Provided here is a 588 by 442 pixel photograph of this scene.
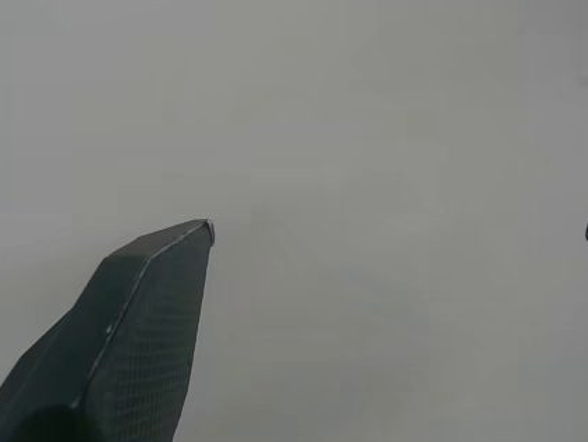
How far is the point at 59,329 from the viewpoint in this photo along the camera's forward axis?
2.55 inches

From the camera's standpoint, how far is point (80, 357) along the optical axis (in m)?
0.061

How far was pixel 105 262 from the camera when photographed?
7.5cm

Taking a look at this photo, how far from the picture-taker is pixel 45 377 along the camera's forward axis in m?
0.060

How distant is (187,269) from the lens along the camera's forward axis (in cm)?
8.9

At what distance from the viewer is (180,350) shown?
84 mm
